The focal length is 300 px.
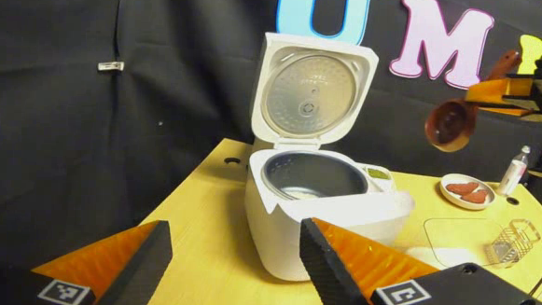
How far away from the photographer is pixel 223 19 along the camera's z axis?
82.5 cm

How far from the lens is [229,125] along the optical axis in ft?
3.307

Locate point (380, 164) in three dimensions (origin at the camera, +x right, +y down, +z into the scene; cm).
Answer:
(37.5, 6.1, 98.7)

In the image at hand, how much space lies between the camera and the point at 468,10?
0.709 metres

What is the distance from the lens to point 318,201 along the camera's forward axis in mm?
415

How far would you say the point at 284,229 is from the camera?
15.65 inches

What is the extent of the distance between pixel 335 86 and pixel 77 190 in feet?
2.841

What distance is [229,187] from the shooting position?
0.725 meters

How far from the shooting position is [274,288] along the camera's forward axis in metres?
0.441

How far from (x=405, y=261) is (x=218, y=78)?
2.973 ft

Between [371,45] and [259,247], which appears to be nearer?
[259,247]

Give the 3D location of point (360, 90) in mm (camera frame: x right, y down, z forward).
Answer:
(187, -138, 585)

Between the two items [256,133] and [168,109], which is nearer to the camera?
[256,133]

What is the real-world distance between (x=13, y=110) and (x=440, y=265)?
104.7cm

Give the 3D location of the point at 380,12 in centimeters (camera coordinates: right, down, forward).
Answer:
(35.4, -46.3, 78.1)

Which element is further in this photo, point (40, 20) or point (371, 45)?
point (371, 45)

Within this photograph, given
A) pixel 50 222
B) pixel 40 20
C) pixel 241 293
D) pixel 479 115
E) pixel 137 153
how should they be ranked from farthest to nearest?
pixel 137 153, pixel 479 115, pixel 50 222, pixel 40 20, pixel 241 293

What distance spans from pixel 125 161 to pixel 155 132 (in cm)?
17.2

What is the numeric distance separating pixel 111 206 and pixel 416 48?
124.7cm

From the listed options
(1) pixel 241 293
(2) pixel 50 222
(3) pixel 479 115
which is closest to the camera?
(1) pixel 241 293

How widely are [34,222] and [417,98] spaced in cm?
127.4

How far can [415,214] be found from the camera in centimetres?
69.1

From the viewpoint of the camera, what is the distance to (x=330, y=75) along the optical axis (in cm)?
55.0
